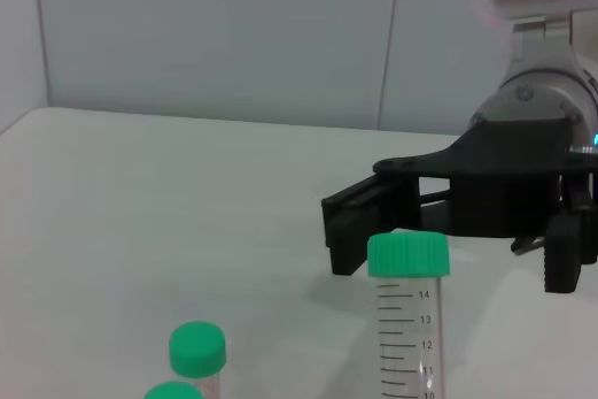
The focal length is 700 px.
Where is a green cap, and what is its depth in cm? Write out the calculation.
Pixel: (197, 348)
Opposite edges: (170, 350), (225, 350)
Size in the image = 225 - 170 = 55 px
Real size ≈ 2.0 cm
Distance = focal length · real size / size in the image = 700 · 2.0 / 55 = 25.5 cm
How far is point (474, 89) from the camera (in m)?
0.732
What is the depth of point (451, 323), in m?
0.465
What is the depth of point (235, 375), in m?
0.410
